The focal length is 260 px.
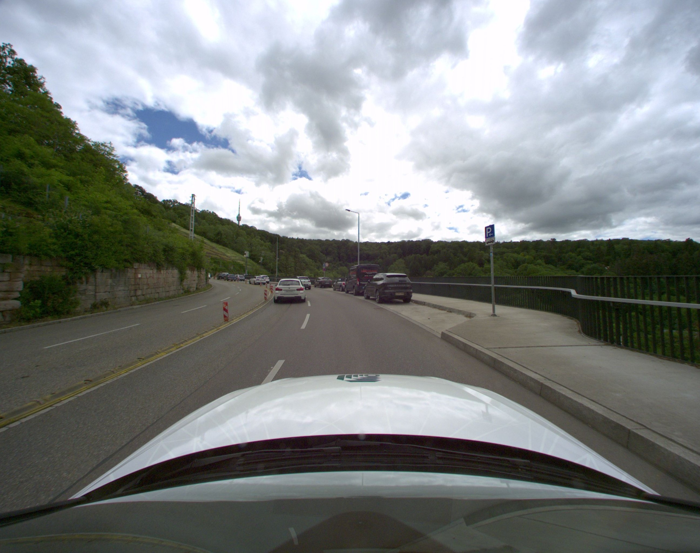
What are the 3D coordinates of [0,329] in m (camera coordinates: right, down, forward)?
(-10.54, 1.61, 7.79)

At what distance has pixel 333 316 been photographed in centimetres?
1014

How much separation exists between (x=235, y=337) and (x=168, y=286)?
14.7m

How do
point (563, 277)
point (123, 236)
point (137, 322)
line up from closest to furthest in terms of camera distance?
point (563, 277) → point (137, 322) → point (123, 236)

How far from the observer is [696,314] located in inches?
150

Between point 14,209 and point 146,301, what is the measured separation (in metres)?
6.28

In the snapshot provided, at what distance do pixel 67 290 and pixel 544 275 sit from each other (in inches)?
722

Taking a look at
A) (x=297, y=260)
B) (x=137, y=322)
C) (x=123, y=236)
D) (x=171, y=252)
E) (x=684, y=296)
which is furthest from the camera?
(x=297, y=260)

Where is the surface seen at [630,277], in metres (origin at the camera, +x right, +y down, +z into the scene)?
(4.94, 0.05, 4.70)

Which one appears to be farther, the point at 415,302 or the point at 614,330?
the point at 415,302

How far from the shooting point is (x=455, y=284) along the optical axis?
15.9 meters

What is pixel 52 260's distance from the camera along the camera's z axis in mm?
10177

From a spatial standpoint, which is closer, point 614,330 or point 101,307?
point 614,330

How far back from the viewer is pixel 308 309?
1247 cm

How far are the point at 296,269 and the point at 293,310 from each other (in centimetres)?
5639

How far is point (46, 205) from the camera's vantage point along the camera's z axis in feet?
39.8

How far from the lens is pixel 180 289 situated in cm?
2023

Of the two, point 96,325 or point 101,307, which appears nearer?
point 96,325

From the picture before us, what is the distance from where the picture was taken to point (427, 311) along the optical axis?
447 inches

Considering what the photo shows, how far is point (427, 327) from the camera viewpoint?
25.3 ft

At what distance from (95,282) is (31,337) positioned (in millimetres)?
5306

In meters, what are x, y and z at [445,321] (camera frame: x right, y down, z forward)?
(3.05, 1.54, 8.83)

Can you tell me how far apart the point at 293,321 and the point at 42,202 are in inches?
529
